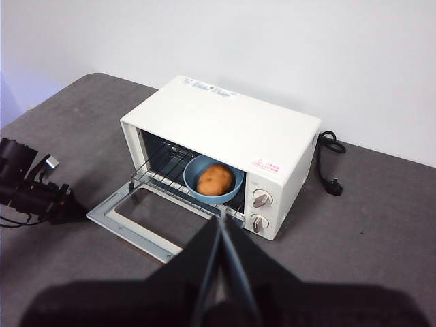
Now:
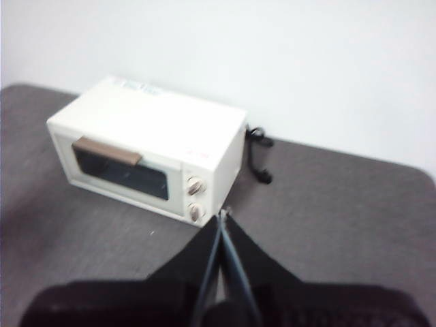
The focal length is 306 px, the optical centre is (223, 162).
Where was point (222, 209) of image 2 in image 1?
[285, 220]
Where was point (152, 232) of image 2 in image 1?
hidden
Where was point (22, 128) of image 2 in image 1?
[97, 118]
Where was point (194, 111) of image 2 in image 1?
[265, 115]
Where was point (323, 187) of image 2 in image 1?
[401, 205]
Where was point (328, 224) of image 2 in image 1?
[405, 250]
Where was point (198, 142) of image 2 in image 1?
[268, 151]
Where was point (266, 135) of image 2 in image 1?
[337, 140]
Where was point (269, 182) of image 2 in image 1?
[339, 193]
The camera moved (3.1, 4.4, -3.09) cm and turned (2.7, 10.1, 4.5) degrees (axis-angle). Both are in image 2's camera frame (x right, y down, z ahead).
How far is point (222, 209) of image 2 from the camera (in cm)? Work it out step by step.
Match in image 1: (285, 220)
Lens distortion: small
With the camera's turn undone = (285, 220) rotated by (-2.7, -10.1, -4.5) degrees = (235, 231)
Parallax in y = 231 − 209 = 22 px
Pixels from centre = 231 − 162 = 69 px
Depth = (focal length × move down − pixels from centre × move ahead) / parallax = (306 × 4.4 − 69 × (-3.09)) / 22 = (1346.4 − (-213.21)) / 22 = 1559.61 / 22 = 70.9 cm
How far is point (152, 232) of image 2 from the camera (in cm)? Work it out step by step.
Match in image 1: hidden, so can't triangulate
Depth ≈ 67.4 cm
